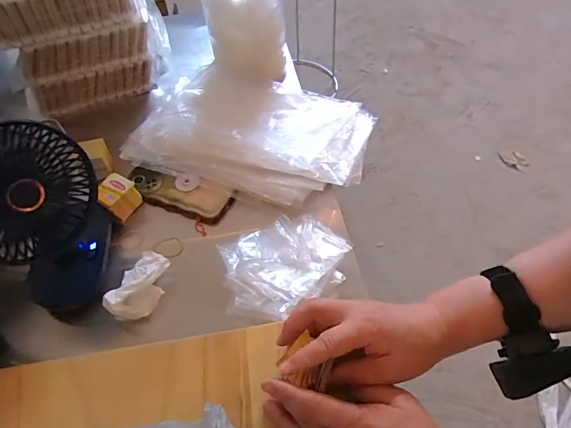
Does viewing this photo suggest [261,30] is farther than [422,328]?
Yes

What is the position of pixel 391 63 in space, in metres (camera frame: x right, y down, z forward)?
(0.437, -0.620, 1.589)

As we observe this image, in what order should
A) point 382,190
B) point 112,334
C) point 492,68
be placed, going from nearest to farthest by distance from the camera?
point 112,334 → point 382,190 → point 492,68

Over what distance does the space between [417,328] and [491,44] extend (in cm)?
169.4

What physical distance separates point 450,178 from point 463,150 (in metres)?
0.167

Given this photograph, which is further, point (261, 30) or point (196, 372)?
point (261, 30)

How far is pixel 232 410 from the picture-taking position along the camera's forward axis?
0.340m

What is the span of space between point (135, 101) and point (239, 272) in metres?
0.461

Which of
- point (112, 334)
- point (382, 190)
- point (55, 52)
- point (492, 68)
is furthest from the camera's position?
point (492, 68)

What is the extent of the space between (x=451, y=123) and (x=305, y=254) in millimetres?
1139

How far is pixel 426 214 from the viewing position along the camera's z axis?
3.587 feet

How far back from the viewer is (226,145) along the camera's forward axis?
1.865 ft

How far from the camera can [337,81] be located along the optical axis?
150.5 cm

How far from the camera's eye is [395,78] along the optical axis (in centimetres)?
151.5

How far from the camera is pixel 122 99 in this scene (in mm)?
722

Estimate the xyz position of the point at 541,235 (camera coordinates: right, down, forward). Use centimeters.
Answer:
(69.7, 5.8, 104.7)

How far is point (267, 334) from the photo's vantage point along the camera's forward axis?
0.387 metres

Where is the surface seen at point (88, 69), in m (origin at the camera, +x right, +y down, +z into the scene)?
(-0.332, -0.243, 0.649)

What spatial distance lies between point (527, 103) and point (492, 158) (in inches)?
15.05

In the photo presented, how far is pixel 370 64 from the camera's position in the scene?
157.8 cm

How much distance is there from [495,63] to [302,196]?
1432mm

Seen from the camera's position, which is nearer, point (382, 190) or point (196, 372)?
point (196, 372)

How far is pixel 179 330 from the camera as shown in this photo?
0.511m
